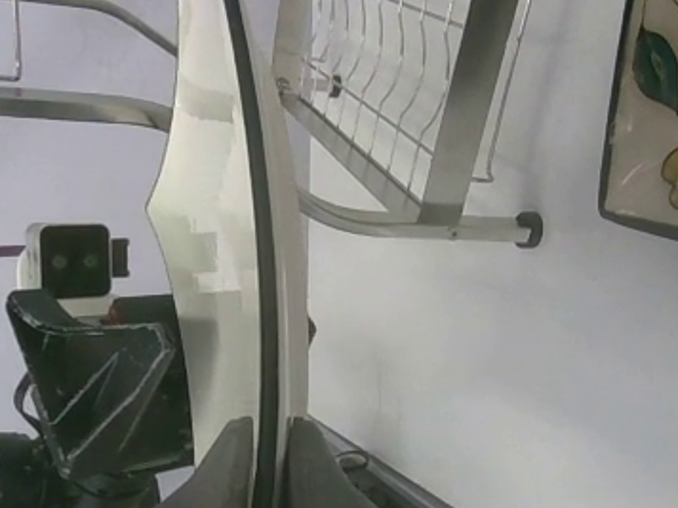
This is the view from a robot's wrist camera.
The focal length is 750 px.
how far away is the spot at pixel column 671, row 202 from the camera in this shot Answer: About 0.354 metres.
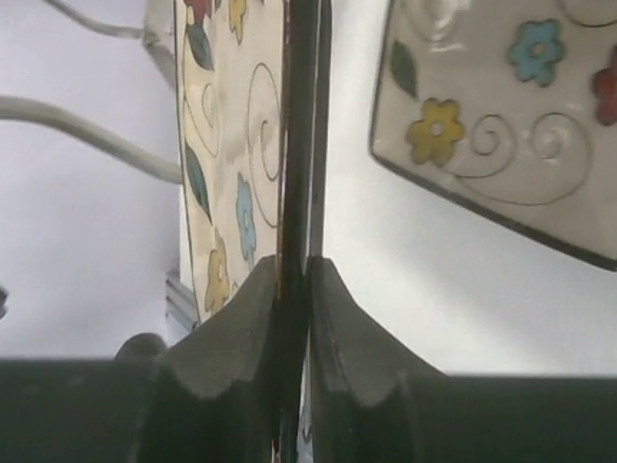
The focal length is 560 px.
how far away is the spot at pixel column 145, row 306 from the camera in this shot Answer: About 0.958 metres.
